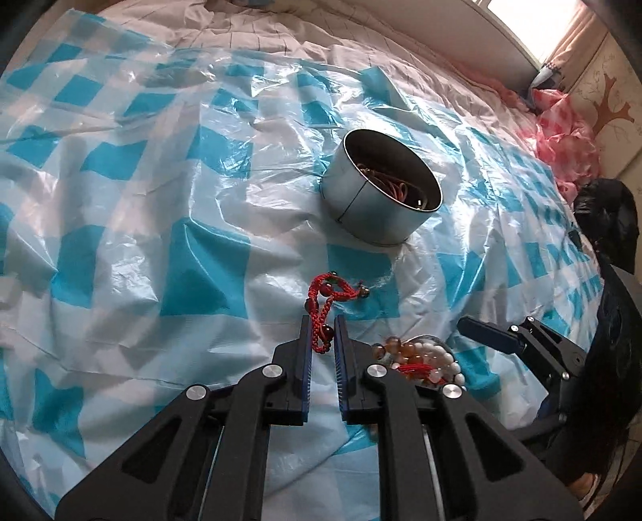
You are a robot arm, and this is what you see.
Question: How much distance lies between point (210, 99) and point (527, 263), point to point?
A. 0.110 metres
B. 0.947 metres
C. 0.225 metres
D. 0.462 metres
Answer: D

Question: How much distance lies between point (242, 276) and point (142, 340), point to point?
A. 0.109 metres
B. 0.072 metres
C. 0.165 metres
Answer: B

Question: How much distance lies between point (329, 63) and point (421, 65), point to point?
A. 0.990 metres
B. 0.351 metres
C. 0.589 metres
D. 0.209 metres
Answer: B

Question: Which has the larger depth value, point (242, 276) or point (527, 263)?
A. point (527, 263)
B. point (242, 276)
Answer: A

